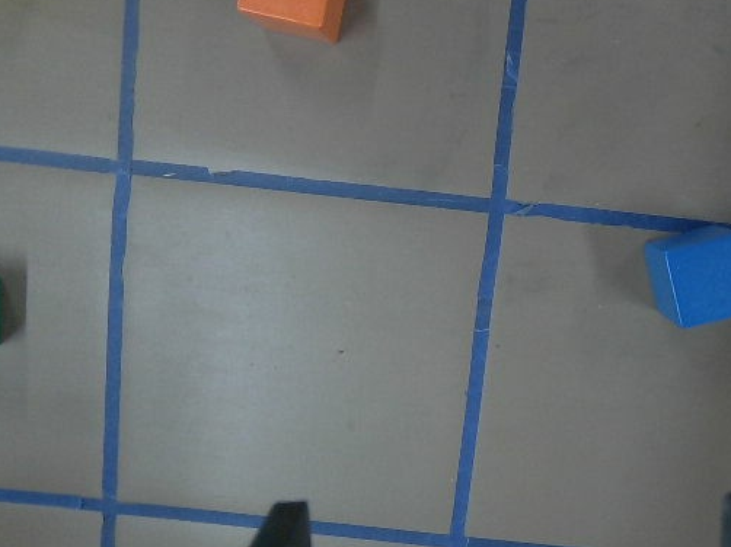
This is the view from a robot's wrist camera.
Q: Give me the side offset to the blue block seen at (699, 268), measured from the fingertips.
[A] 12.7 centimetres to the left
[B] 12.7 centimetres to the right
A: B
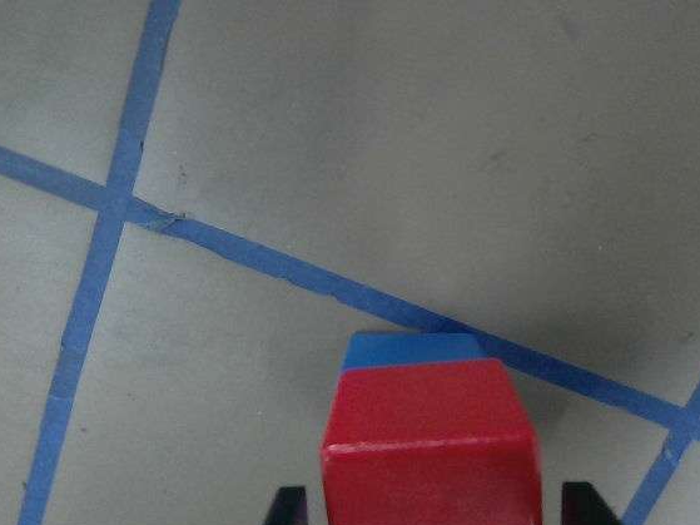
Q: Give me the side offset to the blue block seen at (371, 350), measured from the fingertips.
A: 1.9 centimetres to the left
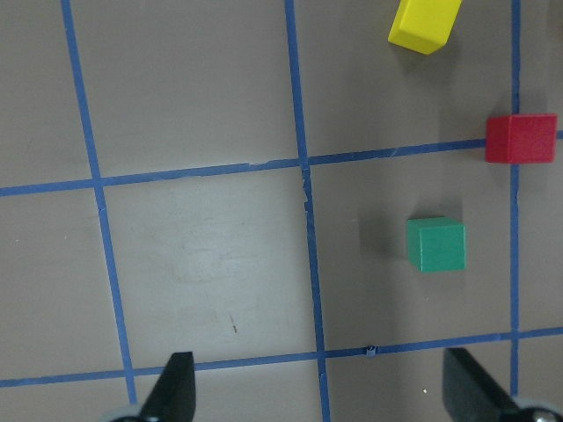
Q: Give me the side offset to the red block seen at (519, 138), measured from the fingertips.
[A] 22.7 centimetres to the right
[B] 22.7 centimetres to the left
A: A
